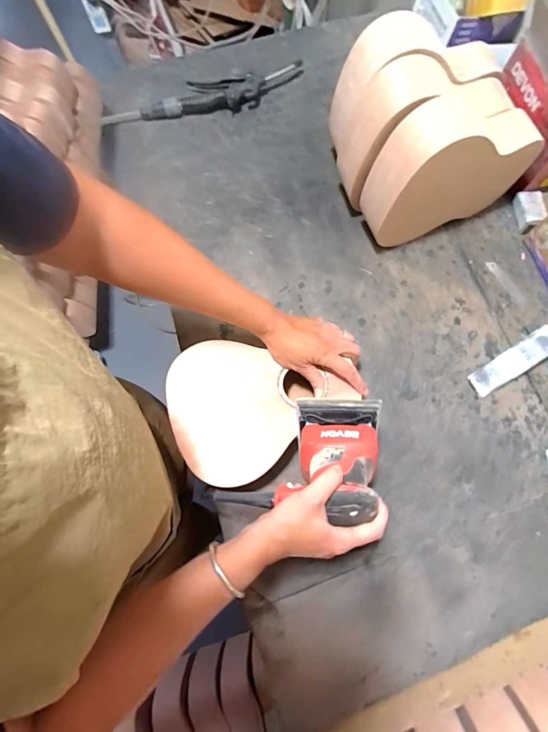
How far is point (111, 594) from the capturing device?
0.228m

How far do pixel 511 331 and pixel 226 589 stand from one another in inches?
22.97

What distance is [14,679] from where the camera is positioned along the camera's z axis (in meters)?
0.167

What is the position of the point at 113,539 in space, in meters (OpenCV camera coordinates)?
(-0.101, 0.111, 0.228)

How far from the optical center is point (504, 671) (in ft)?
1.422

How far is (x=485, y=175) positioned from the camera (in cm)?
52.8

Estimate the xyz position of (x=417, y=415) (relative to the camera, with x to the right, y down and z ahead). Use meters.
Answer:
(0.233, 0.080, 0.546)

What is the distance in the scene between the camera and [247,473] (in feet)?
1.531

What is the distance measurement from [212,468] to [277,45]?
86.7 centimetres

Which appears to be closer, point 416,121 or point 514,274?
point 416,121

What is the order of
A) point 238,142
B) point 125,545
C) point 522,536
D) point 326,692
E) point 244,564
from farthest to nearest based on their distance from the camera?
point 238,142 → point 522,536 → point 326,692 → point 244,564 → point 125,545

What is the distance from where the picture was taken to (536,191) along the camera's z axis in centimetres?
62.4

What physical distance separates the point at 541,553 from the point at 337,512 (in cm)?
35.9

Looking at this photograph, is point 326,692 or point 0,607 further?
point 326,692

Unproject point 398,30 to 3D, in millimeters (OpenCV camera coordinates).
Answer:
(171, -450, 490)

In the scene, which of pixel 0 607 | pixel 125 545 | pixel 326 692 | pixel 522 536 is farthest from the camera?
pixel 522 536

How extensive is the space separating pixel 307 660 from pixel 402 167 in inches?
26.51

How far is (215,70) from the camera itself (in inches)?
29.14

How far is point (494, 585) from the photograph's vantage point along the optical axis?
0.464 m

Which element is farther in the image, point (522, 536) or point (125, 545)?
point (522, 536)

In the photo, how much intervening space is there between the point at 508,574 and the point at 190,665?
82.6 centimetres

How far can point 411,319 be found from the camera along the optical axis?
593 millimetres

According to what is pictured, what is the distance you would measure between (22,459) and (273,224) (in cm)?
58.0
